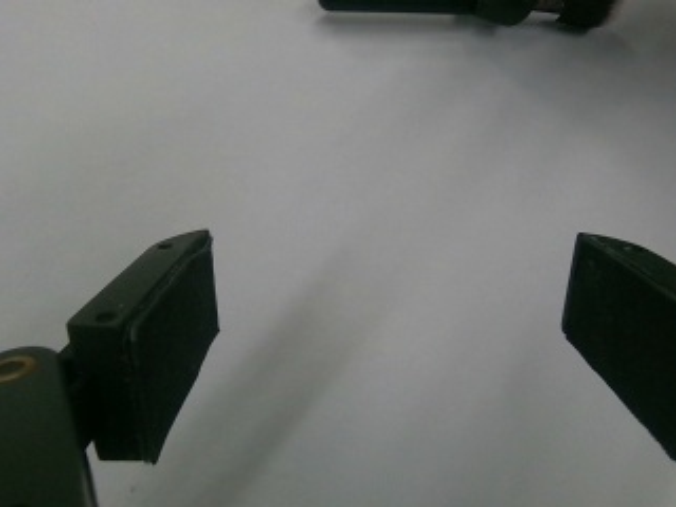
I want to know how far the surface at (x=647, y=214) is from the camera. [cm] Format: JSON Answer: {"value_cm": 20.1}
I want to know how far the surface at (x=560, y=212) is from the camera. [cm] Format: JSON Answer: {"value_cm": 19.4}
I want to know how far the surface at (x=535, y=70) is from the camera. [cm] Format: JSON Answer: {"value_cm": 22.4}
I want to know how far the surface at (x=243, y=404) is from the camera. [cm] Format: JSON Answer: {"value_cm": 14.5}
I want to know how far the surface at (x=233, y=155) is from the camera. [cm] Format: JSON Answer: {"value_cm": 17.9}
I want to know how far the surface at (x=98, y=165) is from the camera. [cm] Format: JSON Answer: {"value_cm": 16.7}
